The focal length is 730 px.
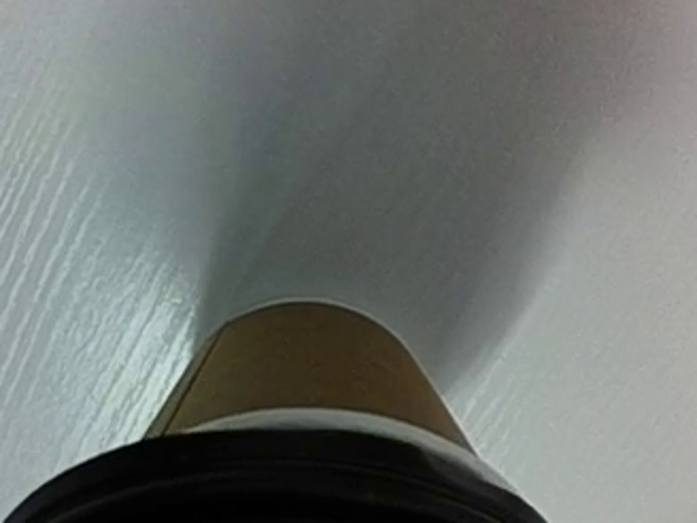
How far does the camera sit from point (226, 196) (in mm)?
179

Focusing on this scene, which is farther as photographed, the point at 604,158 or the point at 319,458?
the point at 604,158

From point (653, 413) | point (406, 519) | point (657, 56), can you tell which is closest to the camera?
point (406, 519)

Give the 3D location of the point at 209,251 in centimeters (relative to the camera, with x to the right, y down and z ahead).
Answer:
(-3.5, -0.3, 18.3)

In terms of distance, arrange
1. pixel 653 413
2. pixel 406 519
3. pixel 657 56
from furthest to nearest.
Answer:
pixel 653 413, pixel 657 56, pixel 406 519

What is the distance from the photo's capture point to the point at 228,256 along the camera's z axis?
0.183m

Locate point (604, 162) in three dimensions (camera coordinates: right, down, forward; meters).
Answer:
(0.067, -0.026, 0.183)

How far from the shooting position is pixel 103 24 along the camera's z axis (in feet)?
0.539

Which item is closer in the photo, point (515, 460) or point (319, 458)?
point (319, 458)

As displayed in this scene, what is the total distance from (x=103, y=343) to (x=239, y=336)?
46mm

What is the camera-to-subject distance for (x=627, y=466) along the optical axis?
0.210 metres

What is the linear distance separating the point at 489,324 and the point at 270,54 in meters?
0.090

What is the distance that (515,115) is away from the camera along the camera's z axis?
17.8 cm

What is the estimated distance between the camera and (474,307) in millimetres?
192

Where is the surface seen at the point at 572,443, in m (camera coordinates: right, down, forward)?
(0.067, 0.053, 0.206)

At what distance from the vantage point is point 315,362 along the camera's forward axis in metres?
0.141

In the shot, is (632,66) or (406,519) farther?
(632,66)

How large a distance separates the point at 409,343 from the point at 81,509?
126mm

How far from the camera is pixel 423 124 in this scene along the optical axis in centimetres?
17.7

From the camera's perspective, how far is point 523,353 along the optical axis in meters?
0.197

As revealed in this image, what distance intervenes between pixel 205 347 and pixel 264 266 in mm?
26

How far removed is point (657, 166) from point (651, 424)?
7.8 centimetres

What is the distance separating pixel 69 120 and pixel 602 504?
0.192m
